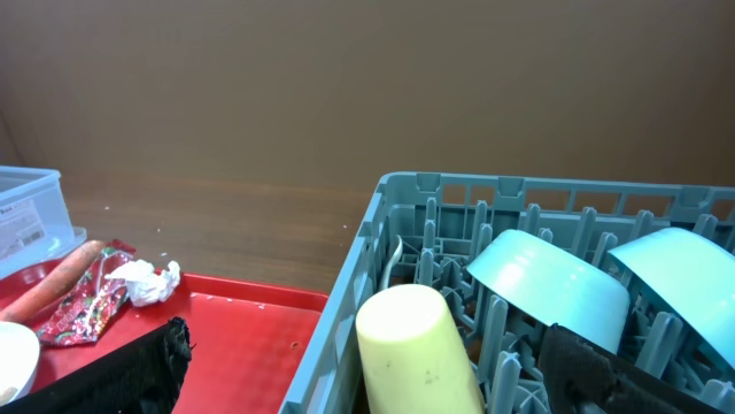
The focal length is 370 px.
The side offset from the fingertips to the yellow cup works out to 3cm right.
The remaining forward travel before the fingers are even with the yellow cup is 8cm.
